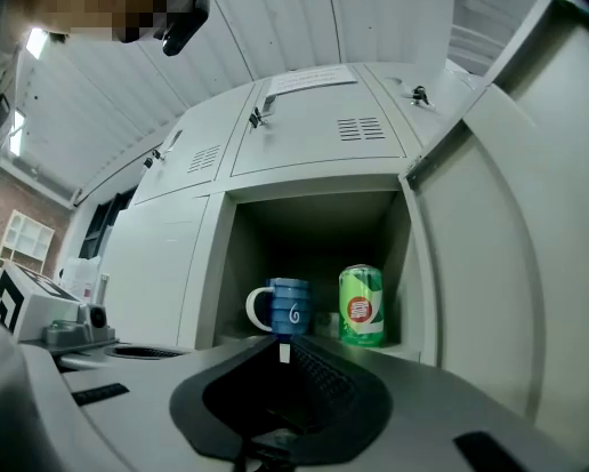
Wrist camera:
Depth estimate for the surface at <370, 168>, please. About 8.1 in.
Can you see whether the surface at <191, 122> or the surface at <363, 301> is farther from the camera? The surface at <191, 122> sits farther back.
Tell me the distance from the viewpoint to the mug at <285, 305>. Estimated at 8.8 in.
15 in: is the surface at <198, 296> farther than that from the camera? No
What's the depth to the can at <362, 308>? Around 8.1 in.
How do the surface at <313, 127> and the surface at <380, 168> compare, which is closer to the camera? The surface at <380, 168> is the nearer one.
